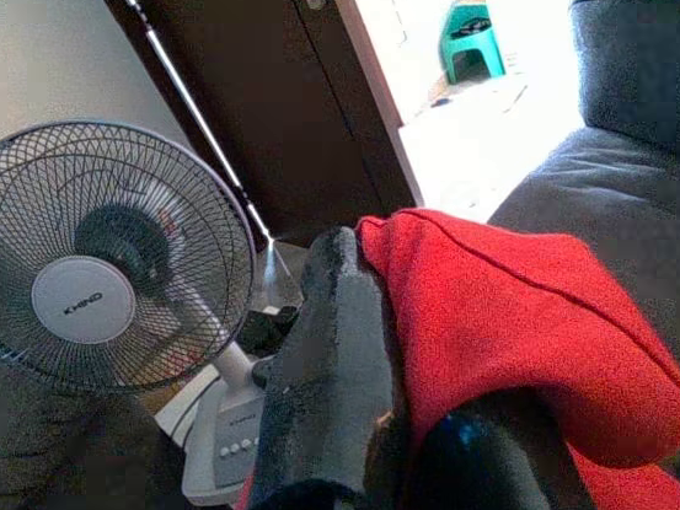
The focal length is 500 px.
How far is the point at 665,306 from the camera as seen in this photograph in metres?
0.496

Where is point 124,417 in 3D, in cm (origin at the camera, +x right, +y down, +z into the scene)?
(-39.3, 29.6, 90.2)

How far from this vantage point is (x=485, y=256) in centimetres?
6.8

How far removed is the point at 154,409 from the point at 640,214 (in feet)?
2.884

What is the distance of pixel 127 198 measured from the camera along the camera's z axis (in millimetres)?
544

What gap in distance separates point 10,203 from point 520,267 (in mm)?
577

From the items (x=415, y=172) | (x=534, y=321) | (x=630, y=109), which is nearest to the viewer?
(x=534, y=321)

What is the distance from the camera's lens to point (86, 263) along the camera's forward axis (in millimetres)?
499

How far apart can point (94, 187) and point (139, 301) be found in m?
0.135

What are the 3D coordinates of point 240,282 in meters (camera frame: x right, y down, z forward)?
(-0.119, 0.031, 0.592)

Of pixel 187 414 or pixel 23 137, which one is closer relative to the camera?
pixel 23 137

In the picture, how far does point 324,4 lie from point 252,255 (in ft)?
2.475

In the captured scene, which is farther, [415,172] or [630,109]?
[415,172]

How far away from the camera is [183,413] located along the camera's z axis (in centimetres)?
94.9

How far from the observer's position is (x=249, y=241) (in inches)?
22.72

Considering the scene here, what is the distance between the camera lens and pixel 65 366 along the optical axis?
57.9cm

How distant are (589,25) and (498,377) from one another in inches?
31.44

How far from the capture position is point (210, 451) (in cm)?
77.2

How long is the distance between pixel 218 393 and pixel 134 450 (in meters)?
0.210

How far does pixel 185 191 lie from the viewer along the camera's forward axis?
1.806 ft

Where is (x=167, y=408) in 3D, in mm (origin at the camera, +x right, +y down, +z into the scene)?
(-341, 303, 981)

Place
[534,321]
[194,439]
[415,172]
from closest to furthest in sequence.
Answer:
1. [534,321]
2. [194,439]
3. [415,172]

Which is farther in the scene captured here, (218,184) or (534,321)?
(218,184)
